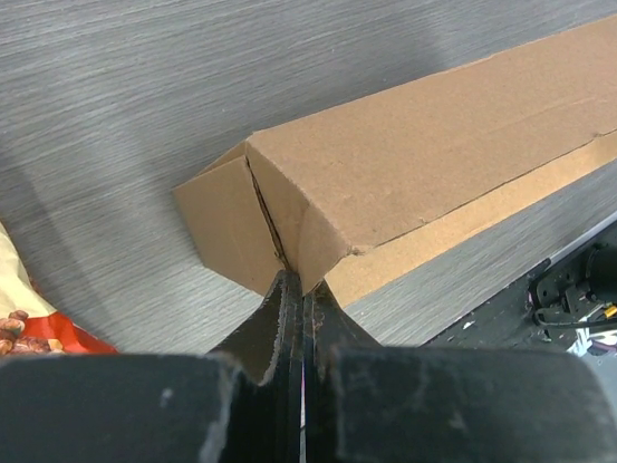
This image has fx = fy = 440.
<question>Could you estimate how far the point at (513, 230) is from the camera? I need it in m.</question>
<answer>About 0.446 m.</answer>
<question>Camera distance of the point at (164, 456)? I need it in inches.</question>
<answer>About 1.2 in.</answer>
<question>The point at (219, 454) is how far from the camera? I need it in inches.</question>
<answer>About 1.3 in.</answer>
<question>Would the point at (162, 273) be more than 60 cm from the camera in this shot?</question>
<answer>No.</answer>
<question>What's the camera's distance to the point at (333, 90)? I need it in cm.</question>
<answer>About 35.3 cm.</answer>
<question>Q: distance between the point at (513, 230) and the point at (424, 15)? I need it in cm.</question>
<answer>About 22.8 cm.</answer>
